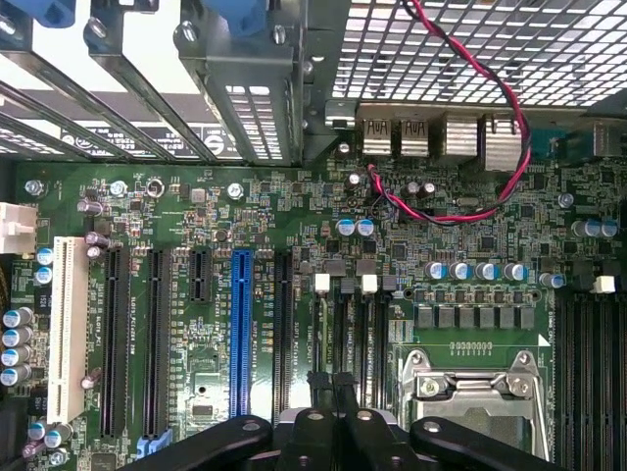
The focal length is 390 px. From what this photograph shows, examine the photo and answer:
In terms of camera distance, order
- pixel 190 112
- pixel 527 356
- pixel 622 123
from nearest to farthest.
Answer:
pixel 190 112 → pixel 622 123 → pixel 527 356

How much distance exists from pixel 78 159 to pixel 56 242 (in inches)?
1.70

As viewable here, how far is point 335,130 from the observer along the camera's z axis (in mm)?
191

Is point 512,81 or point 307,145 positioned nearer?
point 512,81

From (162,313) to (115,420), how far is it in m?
0.055

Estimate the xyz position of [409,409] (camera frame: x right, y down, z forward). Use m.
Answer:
(0.048, 0.085, 0.191)

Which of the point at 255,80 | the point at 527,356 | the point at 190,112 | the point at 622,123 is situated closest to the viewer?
the point at 255,80

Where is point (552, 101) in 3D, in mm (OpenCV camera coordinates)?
(100, -58, 159)

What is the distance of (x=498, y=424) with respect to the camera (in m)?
0.193

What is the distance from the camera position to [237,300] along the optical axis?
0.610 feet

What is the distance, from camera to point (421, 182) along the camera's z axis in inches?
7.77

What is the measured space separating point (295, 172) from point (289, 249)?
39 mm

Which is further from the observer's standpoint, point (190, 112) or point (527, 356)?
point (527, 356)

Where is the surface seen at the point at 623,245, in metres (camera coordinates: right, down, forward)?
(0.164, 0.003, 0.201)

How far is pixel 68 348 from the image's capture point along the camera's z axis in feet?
0.583

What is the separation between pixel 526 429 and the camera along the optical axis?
0.193m

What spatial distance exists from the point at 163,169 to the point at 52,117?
65 millimetres

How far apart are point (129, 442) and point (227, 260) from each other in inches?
4.01

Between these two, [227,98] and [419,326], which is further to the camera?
[419,326]

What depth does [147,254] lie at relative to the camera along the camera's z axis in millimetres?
189

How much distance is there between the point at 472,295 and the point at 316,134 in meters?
0.113

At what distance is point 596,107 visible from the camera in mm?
163

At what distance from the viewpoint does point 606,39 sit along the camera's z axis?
0.111 metres
